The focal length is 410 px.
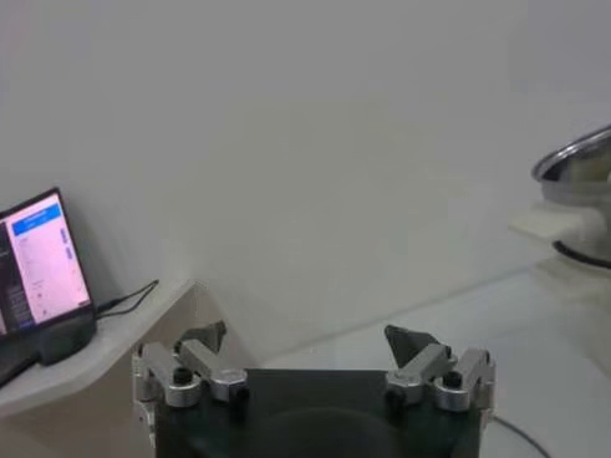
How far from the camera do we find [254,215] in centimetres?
72.7

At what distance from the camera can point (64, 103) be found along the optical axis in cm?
70.5

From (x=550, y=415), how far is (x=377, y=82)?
504 millimetres

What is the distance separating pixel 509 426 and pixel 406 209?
0.370 m

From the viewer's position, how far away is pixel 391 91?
2.171 ft

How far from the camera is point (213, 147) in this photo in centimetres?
70.4

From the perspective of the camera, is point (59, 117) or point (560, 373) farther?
point (59, 117)

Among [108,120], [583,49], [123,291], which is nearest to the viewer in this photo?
[583,49]

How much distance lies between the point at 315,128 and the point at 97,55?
39.2cm

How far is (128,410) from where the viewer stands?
807 mm

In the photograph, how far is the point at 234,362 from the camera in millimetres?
800

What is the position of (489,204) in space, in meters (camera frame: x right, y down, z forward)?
(0.306, -0.040, 0.692)

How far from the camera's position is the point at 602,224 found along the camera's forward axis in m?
0.327

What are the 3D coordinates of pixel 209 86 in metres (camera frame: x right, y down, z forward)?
(-0.161, -0.238, 0.680)

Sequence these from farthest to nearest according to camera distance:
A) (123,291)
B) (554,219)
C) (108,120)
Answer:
(123,291), (108,120), (554,219)

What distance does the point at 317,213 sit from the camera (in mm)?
718

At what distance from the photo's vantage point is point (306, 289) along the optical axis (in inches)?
29.57

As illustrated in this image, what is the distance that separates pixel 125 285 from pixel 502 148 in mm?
719

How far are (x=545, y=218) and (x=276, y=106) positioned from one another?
1.483 ft

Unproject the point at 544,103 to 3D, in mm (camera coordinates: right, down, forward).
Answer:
(372, -195, 649)

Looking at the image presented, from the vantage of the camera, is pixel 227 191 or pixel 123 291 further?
pixel 123 291

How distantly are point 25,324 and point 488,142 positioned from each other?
2.879 ft

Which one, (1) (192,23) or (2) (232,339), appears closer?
(1) (192,23)
